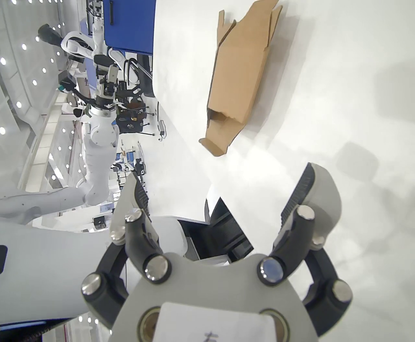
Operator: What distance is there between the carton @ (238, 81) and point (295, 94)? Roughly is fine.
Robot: 6 cm
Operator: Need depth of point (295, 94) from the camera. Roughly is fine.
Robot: 17 cm
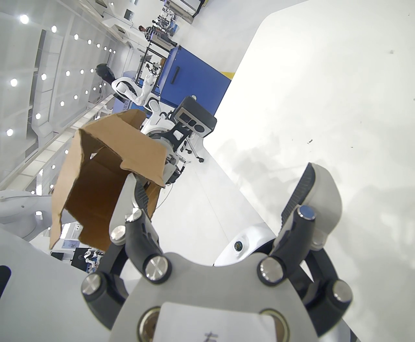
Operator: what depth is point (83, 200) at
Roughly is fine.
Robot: 16 cm
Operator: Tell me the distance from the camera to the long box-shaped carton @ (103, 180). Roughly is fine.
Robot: 18 cm
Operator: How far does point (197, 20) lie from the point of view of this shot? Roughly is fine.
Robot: 469 cm
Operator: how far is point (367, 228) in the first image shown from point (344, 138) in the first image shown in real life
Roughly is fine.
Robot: 8 cm
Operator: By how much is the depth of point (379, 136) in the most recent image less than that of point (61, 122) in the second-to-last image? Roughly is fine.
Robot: 460 cm
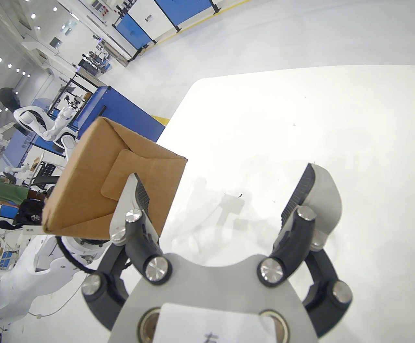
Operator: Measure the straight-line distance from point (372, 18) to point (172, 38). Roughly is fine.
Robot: 408 cm
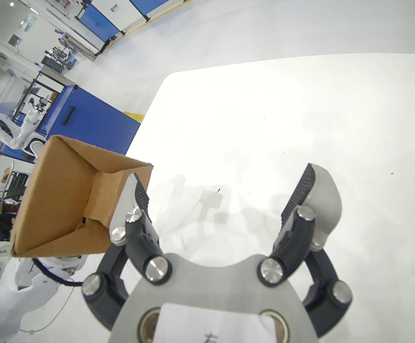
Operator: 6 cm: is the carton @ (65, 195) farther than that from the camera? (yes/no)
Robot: Yes
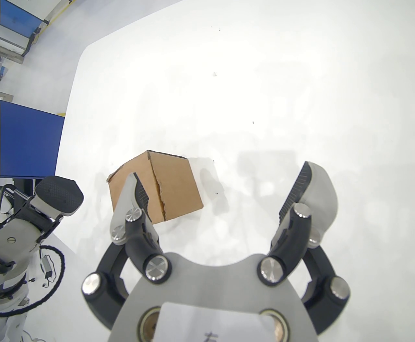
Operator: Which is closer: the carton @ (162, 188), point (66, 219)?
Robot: The carton @ (162, 188)
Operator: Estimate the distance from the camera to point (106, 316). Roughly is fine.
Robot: 5 cm
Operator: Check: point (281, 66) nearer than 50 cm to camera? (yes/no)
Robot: Yes
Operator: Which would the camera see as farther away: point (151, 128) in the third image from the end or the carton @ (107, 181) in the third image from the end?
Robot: Point (151, 128) in the third image from the end
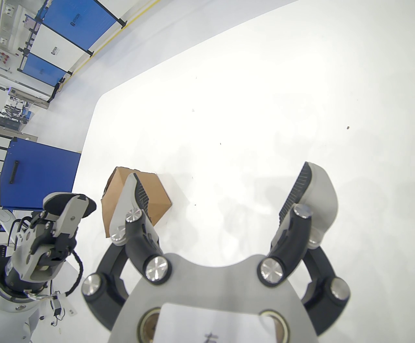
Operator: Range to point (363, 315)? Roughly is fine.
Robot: 14 cm
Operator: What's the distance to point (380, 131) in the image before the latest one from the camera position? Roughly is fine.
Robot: 15 cm
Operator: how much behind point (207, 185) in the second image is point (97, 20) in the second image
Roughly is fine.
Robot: 287 cm
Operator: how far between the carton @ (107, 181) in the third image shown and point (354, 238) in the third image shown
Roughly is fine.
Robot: 33 cm
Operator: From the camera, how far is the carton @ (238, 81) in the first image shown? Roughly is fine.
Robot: 18 cm
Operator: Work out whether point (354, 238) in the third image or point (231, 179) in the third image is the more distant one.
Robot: Point (231, 179) in the third image
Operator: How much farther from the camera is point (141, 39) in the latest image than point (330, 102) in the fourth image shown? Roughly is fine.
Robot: 181 cm
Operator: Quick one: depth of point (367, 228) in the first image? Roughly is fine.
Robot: 13 cm
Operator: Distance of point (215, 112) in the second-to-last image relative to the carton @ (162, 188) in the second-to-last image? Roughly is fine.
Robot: 14 cm
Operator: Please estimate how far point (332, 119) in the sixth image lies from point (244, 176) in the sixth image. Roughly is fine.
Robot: 13 cm
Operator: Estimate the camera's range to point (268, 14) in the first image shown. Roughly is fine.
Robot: 15 cm
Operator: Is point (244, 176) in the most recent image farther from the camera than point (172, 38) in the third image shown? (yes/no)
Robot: No
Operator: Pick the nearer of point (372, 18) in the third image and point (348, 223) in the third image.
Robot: Point (348, 223) in the third image
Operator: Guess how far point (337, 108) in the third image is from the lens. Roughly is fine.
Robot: 33 cm
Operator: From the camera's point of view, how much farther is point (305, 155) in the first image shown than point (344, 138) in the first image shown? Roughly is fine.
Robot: 3 cm
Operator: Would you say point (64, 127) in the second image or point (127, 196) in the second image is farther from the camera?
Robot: Point (64, 127) in the second image
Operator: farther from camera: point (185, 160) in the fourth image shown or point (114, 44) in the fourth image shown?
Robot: Point (114, 44) in the fourth image shown
